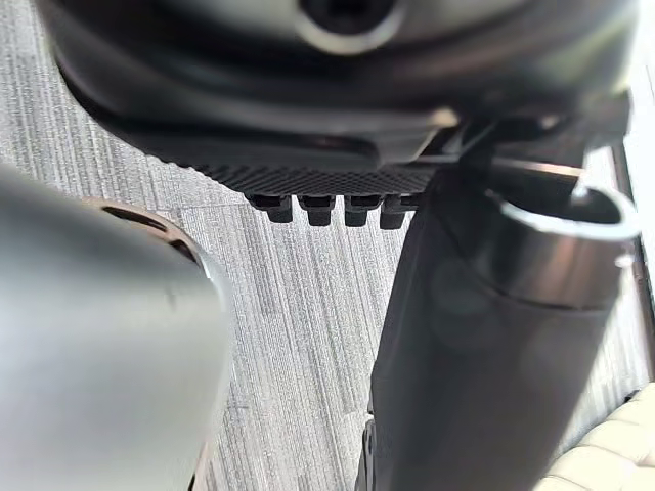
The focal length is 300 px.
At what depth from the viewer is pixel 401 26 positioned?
3.8 cm

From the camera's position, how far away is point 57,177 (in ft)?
1.516

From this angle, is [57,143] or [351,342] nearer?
[57,143]

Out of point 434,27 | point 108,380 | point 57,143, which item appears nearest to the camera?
point 434,27

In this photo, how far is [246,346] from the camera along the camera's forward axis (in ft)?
1.888

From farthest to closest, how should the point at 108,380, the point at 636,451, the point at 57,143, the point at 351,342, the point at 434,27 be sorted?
the point at 636,451
the point at 351,342
the point at 57,143
the point at 108,380
the point at 434,27

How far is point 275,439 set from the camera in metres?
0.590

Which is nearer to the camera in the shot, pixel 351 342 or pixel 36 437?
pixel 36 437

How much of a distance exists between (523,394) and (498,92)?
46 mm

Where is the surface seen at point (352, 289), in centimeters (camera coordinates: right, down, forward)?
(2.8, 6.1, 68.7)

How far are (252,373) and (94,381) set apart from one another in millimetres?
491

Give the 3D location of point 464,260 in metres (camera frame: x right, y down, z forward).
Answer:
(0.019, 0.000, 0.047)

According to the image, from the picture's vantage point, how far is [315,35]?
0.039m

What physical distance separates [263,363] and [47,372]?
0.519 meters

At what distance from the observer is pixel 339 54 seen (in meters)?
0.041

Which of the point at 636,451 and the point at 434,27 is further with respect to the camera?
the point at 636,451

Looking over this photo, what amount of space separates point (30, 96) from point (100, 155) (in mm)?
127

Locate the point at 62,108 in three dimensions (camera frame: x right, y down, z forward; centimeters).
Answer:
(-43.5, -24.3, 47.0)

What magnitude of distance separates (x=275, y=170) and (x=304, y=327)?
1.936ft

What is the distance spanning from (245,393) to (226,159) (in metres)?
0.593

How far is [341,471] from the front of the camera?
0.648 metres

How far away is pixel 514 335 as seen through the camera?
44 mm

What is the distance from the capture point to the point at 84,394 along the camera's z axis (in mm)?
112
